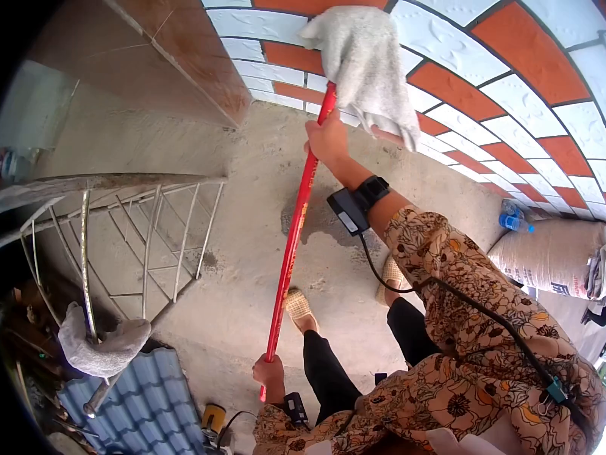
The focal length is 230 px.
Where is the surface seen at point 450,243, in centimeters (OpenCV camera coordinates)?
(17.7, 1.9, 23.9)

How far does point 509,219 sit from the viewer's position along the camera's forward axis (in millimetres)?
838

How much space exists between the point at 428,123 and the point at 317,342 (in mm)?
774

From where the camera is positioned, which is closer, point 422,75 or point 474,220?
point 422,75

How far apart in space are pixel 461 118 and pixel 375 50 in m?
0.307

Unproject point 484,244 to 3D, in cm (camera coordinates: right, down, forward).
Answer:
(93.7, 8.6, 93.7)

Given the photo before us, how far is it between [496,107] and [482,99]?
0.037 metres

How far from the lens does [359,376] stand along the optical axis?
1.082 metres

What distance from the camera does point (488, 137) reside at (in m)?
0.427

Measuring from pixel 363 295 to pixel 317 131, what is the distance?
0.781 metres

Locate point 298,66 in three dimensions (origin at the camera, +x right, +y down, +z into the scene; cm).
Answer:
(-2.3, -37.8, 45.0)

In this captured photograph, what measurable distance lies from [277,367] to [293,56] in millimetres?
707

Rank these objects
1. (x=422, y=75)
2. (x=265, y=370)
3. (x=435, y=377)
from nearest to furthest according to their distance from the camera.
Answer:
(x=435, y=377) < (x=422, y=75) < (x=265, y=370)

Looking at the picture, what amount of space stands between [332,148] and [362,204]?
103 millimetres

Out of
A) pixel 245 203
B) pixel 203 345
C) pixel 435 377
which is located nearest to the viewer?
pixel 435 377

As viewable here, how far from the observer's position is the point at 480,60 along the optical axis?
0.660 ft

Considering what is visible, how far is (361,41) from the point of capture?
24.0 cm

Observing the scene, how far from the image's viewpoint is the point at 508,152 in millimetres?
443

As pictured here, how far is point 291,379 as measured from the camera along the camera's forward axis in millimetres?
1103

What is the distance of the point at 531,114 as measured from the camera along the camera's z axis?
0.232m

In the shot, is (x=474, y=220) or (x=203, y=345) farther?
(x=203, y=345)

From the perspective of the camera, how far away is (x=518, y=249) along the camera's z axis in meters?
0.786
